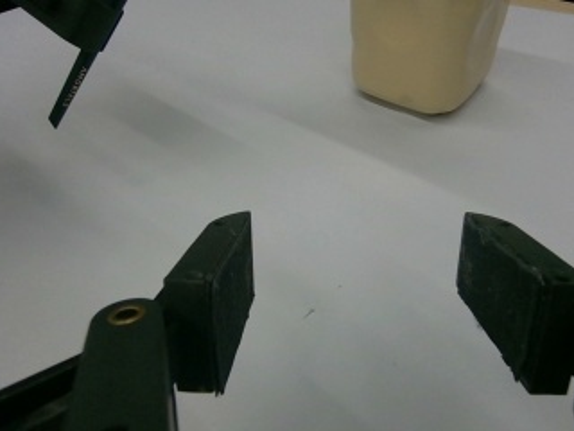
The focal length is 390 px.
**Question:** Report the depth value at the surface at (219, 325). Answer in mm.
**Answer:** 73 mm.

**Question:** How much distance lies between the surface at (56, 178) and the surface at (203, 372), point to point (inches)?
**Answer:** 9.3 in.

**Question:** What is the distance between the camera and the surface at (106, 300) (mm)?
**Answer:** 192 mm.

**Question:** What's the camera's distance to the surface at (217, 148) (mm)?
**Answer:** 264 mm.

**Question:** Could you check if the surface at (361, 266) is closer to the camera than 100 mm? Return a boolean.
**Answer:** False

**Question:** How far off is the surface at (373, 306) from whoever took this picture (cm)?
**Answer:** 17.1 cm.

